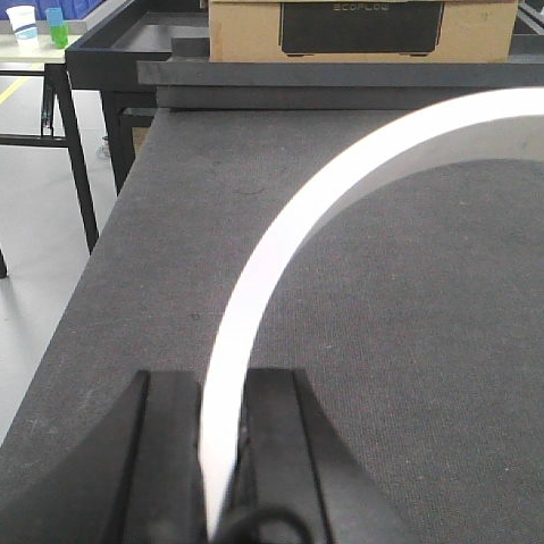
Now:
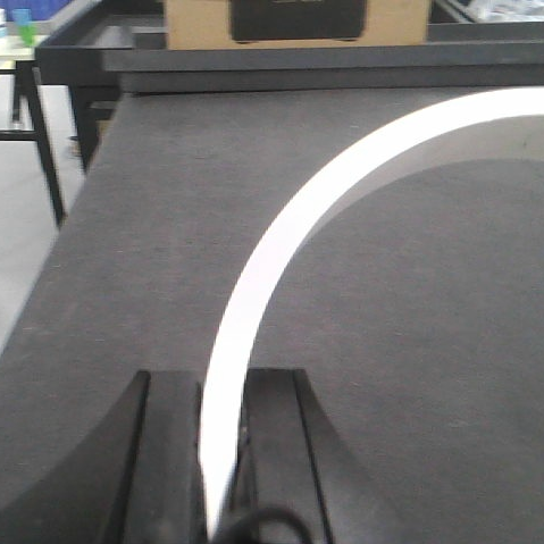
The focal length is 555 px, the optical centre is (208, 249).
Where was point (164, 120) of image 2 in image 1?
[203, 143]
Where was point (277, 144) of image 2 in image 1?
hidden
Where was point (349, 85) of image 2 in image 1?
[415, 106]
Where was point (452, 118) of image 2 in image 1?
moved
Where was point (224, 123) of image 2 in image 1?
[272, 149]
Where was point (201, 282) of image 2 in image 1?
hidden
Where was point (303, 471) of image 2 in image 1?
on the gripper
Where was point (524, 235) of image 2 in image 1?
out of view
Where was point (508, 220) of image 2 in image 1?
out of view
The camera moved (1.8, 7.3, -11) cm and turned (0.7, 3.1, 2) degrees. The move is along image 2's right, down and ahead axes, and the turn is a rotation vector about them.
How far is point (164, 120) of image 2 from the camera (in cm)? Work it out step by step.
Match in image 1: (203, 143)
Lens distortion: small
Corrected for the turn = (203, 143) rotated by (-0.7, -3.1, -2) degrees = (169, 151)
Parallax in y = 151 - 120 = 31 px
Pixels from centre = 151 - 249 = -98 px
Depth = (focal length · move down - pixels from centre · move ahead) / parallax = (555 · 7.3 - (-98) · (-11)) / 31 = (4051.5 - 1078) / 31 = 2973.5 / 31 = 95.9 cm
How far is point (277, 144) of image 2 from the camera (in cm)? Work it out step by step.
Match in image 1: hidden, so can't triangulate
Depth ≈ 85.9 cm
